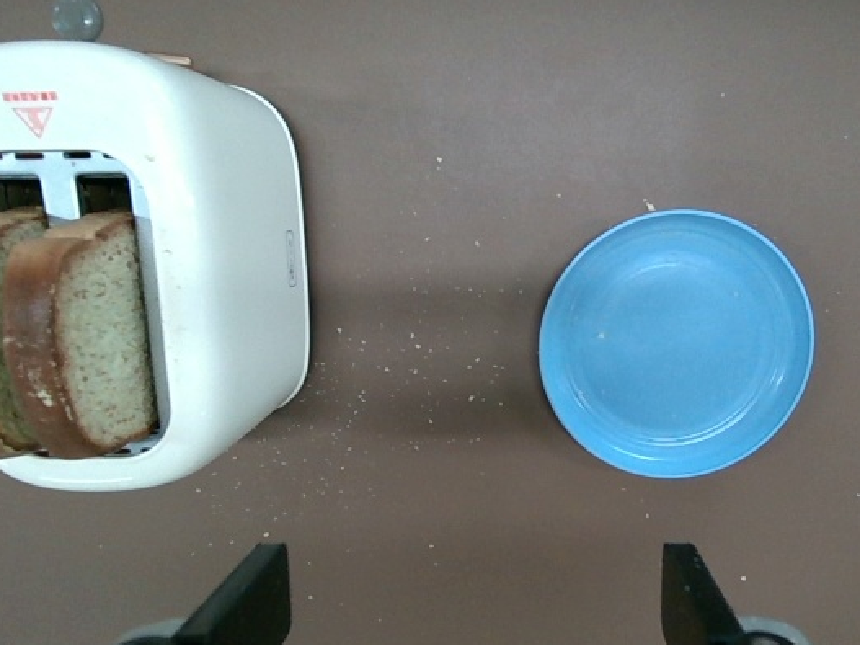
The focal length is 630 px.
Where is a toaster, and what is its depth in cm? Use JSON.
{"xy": [100, 126], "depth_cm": 28.7}
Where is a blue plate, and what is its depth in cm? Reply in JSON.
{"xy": [678, 342], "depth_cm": 47.2}
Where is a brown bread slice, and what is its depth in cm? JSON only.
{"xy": [72, 298], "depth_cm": 25.7}
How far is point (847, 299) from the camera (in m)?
0.477
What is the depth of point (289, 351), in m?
0.416
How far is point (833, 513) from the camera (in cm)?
50.9
